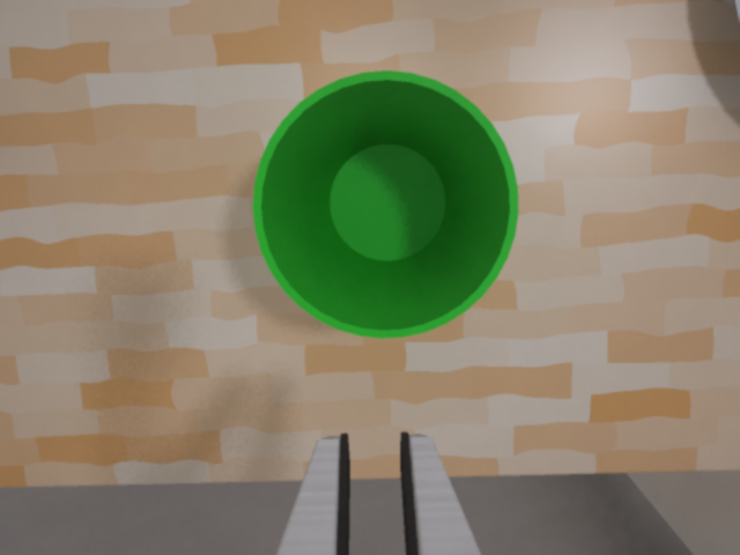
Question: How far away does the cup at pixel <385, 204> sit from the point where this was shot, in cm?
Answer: 27.6 cm

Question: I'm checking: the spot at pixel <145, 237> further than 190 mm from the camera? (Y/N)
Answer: Y

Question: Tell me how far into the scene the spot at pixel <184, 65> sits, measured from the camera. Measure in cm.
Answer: 27.3 cm

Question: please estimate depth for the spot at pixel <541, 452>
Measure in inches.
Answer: 11.7 in

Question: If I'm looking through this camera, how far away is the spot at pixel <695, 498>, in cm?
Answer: 38.6 cm

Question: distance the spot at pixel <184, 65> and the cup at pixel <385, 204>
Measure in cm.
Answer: 12.1 cm

